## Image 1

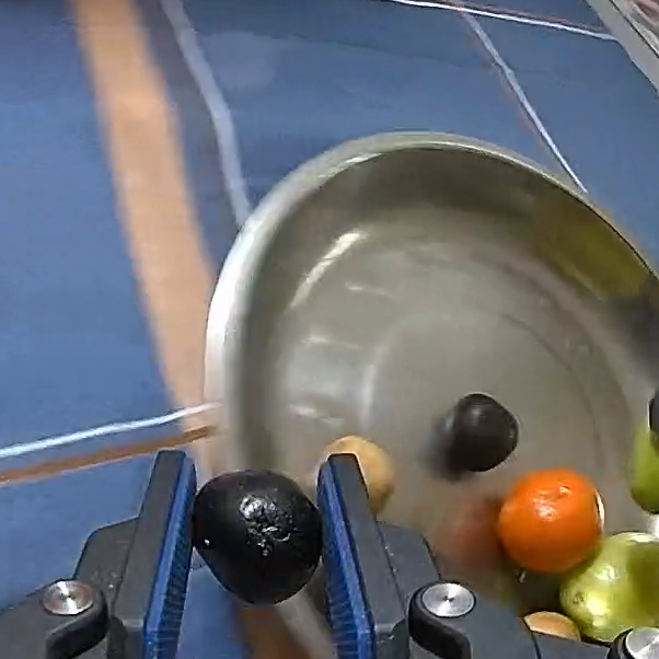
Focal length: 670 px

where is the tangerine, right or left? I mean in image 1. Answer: right
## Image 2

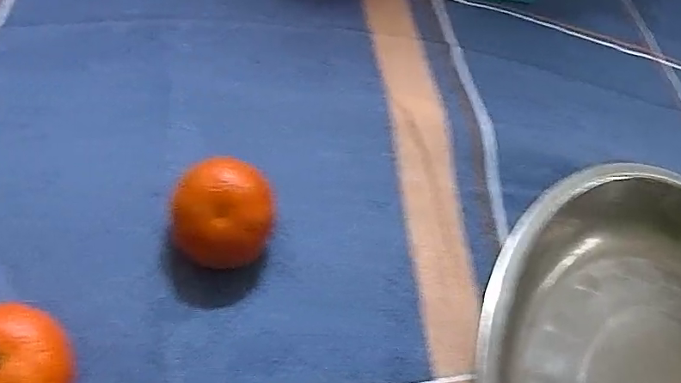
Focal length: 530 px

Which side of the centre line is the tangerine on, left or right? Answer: left
